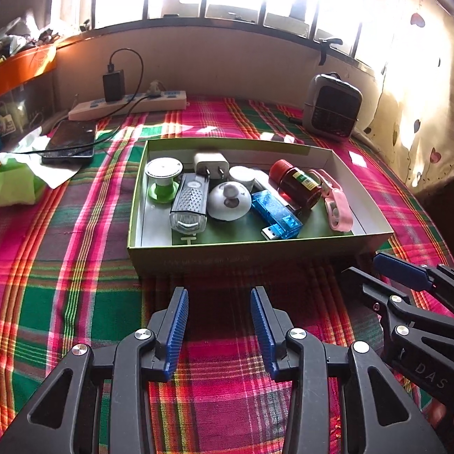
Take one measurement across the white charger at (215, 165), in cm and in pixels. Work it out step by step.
Actual size: about 3.5 cm
Opposite edges: (194, 165), (229, 165)
Size in pixels = 229 - 194 = 35 px
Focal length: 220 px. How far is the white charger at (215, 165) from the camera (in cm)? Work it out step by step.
Depth = focal length * actual size / size in pixels = 220 * 3.5 / 35 = 22.0 cm
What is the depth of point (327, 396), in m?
0.045
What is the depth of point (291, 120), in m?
0.403
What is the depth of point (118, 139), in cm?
27.9
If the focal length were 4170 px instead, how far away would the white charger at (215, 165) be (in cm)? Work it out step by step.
Depth = focal length * actual size / size in pixels = 4170 * 3.5 / 35 = 417.0 cm
